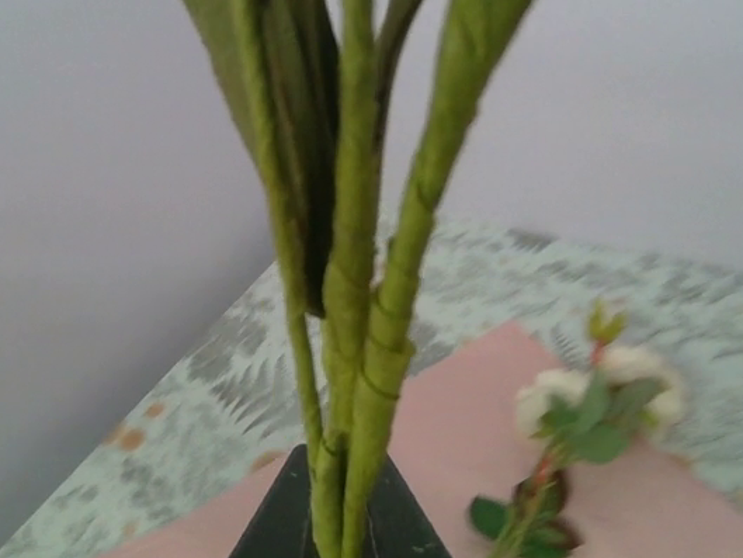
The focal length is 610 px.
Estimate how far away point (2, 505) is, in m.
0.61
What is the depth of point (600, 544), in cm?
42.5
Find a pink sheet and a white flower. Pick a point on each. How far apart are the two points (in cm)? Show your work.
Pink sheet: pixel (672, 543), depth ≈ 41.0 cm
White flower: pixel (561, 383), depth ≈ 47.4 cm
Gap in the image plane ≈ 11.1 cm
Depth gap = 47.4 - 41.0 = 6.4 cm
Distance = √(gap in the image plane² + depth gap²) = √(11.1² + 6.4²) = 12.8 cm
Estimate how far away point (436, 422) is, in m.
0.54
